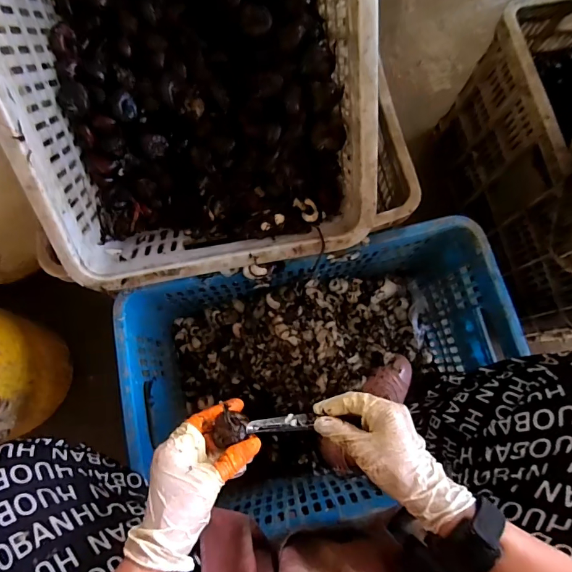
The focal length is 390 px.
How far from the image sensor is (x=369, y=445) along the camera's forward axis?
359mm

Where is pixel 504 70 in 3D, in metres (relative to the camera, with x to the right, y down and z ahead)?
(0.367, -0.361, 0.652)

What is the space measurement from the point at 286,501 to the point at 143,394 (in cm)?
24.7

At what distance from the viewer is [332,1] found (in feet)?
1.362

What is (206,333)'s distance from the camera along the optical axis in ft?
2.323

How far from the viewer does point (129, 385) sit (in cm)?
48.0

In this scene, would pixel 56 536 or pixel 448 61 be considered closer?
pixel 56 536

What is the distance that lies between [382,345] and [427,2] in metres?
0.941

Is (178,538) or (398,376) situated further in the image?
(398,376)

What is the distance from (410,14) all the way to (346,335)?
0.877 metres

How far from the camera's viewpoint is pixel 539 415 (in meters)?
0.372

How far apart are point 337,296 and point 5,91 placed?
517 millimetres

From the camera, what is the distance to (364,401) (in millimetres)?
376

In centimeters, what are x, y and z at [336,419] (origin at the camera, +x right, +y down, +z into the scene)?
(5.1, 13.2, 38.7)

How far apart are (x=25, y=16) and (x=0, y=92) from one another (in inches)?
5.47

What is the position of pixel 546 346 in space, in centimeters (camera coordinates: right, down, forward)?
(53.2, 12.3, 79.5)

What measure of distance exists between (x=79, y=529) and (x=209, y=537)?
126mm

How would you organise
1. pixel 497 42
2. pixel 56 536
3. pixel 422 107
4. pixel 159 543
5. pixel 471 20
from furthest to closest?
pixel 471 20
pixel 422 107
pixel 497 42
pixel 56 536
pixel 159 543

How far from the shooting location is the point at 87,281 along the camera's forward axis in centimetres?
44.0

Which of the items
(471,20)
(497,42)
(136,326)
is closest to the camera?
(136,326)

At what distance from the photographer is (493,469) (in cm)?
38.5

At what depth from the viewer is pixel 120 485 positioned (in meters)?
0.423

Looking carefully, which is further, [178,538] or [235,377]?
[235,377]
